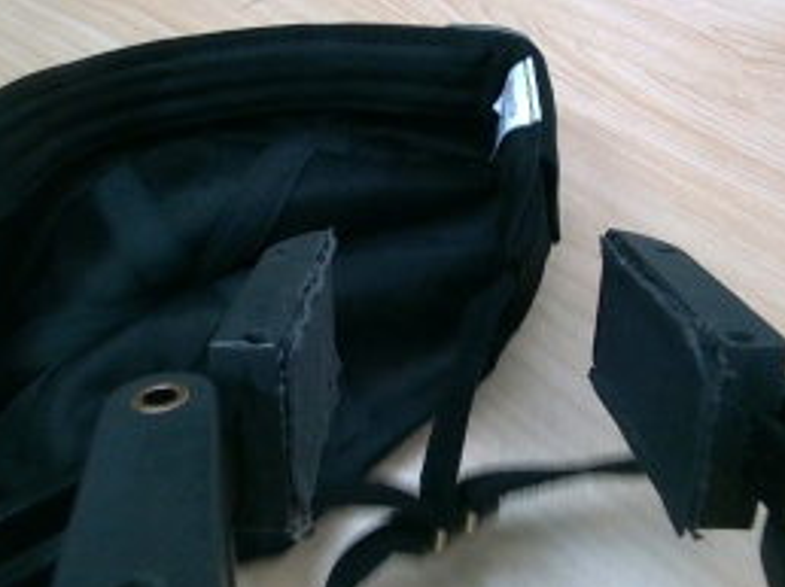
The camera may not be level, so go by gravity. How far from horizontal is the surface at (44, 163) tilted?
44 deg

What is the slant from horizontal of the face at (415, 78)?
64 deg

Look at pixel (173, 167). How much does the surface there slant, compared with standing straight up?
72 deg

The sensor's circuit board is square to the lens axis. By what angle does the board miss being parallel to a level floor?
35 deg

